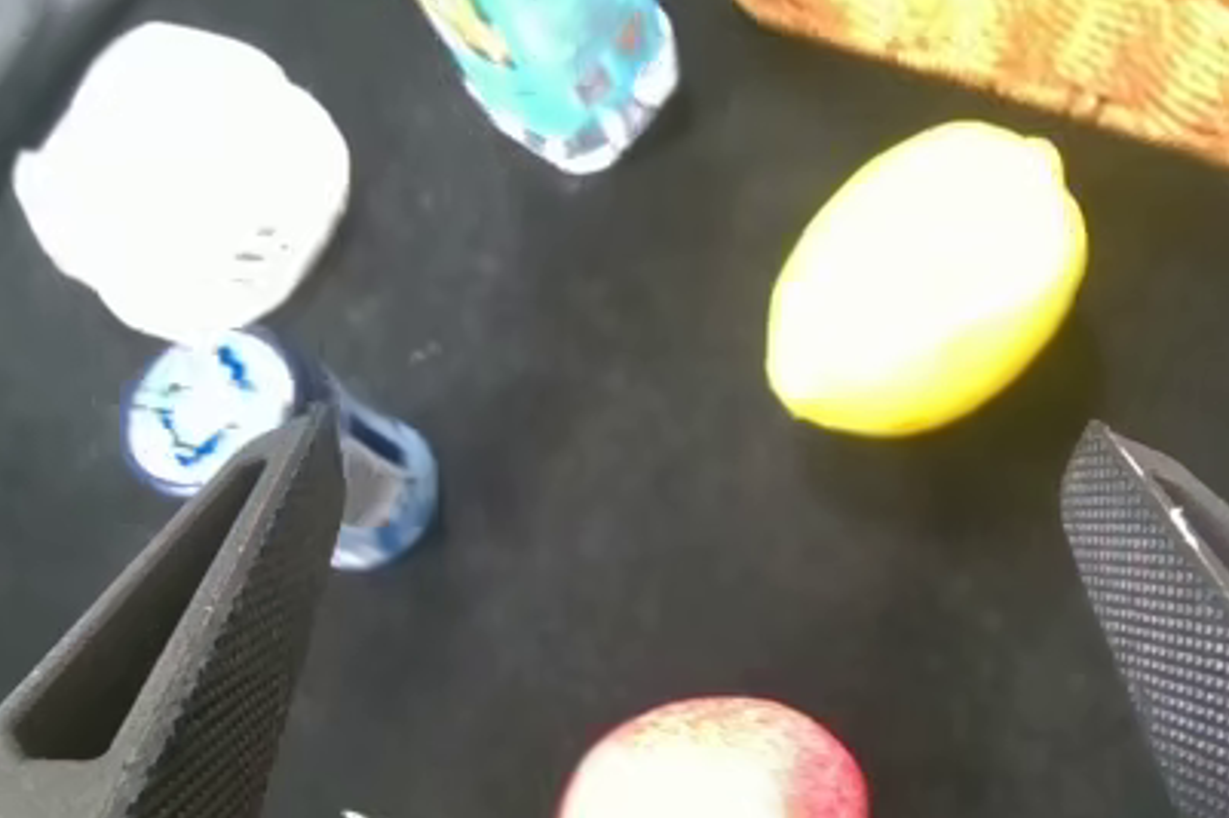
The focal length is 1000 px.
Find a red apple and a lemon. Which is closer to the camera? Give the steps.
Red apple: pixel (712, 810), depth ≈ 20.3 cm
Lemon: pixel (930, 274), depth ≈ 23.2 cm
Depths: 20.3 < 23.2
Closer: red apple
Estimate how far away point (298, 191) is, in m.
0.336
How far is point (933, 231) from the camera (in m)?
0.234
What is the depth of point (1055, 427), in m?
0.264
